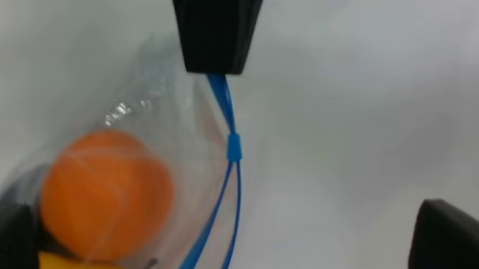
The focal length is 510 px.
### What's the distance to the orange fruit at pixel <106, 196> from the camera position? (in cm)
30.5

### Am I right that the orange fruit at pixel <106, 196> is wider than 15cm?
No

